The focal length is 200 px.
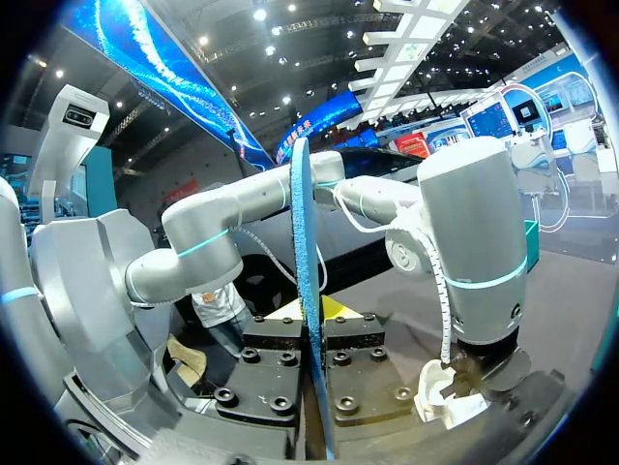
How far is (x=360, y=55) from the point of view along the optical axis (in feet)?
15.075

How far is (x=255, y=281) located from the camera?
2697mm

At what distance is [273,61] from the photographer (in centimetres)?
418.3

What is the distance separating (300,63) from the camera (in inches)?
177.39

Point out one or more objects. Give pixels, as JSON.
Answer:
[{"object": "insole", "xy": [302, 214]}, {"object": "shoe", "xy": [445, 401]}]

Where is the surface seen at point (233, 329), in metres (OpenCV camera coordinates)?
(-0.596, 0.789, 1.294)

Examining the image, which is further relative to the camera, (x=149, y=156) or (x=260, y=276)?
(x=149, y=156)

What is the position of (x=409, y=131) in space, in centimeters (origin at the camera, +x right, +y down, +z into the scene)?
(355.7, -342.4, 649.3)

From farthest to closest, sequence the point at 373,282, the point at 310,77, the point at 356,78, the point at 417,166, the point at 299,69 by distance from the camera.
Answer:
the point at 356,78, the point at 310,77, the point at 299,69, the point at 417,166, the point at 373,282

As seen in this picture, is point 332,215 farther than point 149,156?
No

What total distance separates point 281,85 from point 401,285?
6317 millimetres

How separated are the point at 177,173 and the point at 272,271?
209.02 inches

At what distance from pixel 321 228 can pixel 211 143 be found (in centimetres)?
525.2

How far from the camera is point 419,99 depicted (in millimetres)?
6139

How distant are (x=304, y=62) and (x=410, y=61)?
11.951ft

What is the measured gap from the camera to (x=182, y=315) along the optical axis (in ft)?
10.283

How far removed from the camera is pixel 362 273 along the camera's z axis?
108.01 inches

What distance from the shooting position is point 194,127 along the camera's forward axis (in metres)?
4.966
